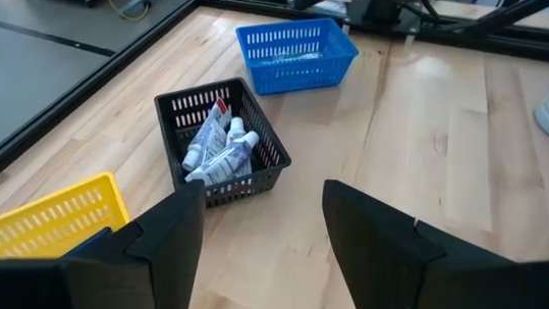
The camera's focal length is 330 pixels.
Work out how far the black basket at [184, 105] is from the white tube at [207, 145]. Measure in centimetres.
About 6.8 centimeters
how wide the blue basket at [295, 49] is in centimetres?
About 16.5 centimeters
